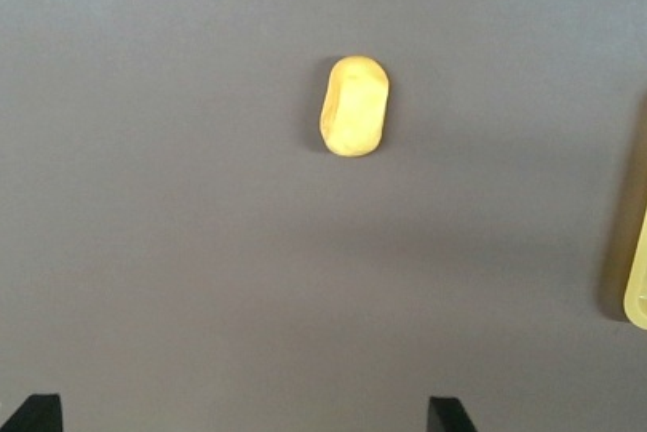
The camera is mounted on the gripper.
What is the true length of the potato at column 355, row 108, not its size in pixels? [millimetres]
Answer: 94 millimetres
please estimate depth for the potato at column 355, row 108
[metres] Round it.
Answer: 0.56 metres
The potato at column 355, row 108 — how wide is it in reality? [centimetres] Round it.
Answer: 6 centimetres
